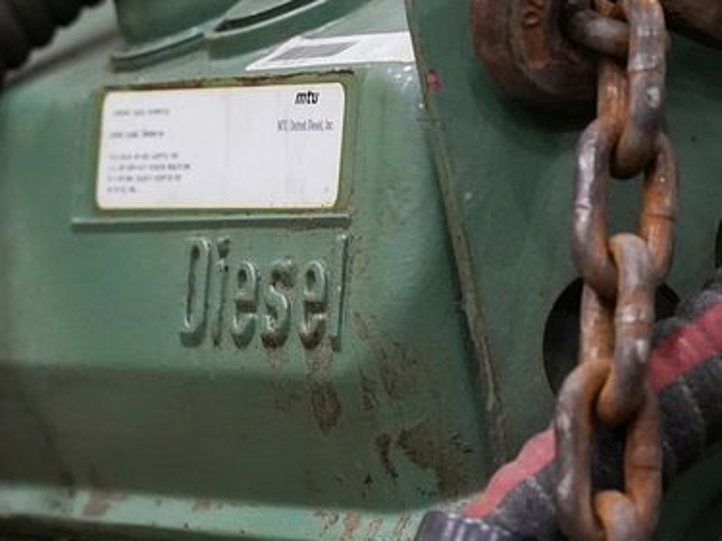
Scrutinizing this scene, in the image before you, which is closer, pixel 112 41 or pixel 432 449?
pixel 432 449

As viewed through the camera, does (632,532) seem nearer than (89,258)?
Yes

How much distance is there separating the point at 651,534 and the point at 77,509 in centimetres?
46

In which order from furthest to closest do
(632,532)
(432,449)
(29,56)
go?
1. (29,56)
2. (432,449)
3. (632,532)

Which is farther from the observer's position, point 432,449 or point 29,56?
point 29,56

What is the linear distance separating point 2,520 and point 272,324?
1.05ft

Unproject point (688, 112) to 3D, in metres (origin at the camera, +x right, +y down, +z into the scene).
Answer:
(0.16, -0.08, 1.15)

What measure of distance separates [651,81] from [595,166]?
0.05 meters

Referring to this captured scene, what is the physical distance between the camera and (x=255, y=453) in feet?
4.04

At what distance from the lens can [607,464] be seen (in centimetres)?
101

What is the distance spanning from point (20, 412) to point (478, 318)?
0.39 m

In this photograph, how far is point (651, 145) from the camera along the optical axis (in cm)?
102

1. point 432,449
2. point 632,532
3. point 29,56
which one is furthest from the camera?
point 29,56

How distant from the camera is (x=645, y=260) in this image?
3.25 feet

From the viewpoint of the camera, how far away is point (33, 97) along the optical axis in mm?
1390

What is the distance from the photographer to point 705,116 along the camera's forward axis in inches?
45.5

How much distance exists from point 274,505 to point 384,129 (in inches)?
8.8

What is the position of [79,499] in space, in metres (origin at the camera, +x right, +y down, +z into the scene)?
(-0.16, 0.13, 1.37)

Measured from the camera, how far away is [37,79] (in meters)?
1.42

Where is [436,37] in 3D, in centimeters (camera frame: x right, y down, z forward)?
(4, -11, 111)

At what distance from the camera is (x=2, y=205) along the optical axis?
4.58 ft

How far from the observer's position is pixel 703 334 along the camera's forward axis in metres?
1.04

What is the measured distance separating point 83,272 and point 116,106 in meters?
0.09
